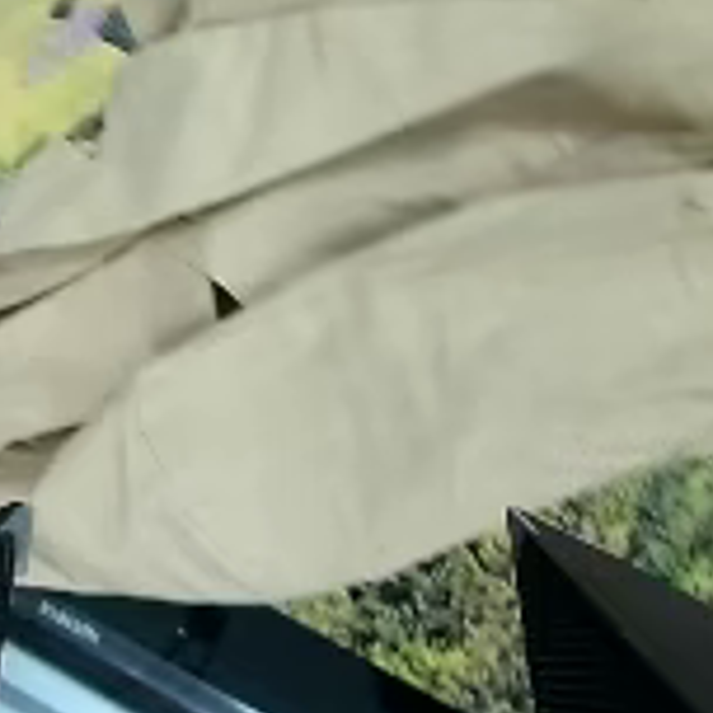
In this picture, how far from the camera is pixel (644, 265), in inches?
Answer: Roughly 15.7 in from the viewpoint.
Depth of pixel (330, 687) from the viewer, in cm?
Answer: Its depth is about 43.3 cm.
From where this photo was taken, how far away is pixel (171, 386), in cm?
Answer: Roughly 41.9 cm from the viewpoint.
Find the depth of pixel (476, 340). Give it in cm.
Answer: That's 40.3 cm.
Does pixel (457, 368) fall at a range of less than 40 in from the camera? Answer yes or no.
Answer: yes
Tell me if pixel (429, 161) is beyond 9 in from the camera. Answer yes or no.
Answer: yes
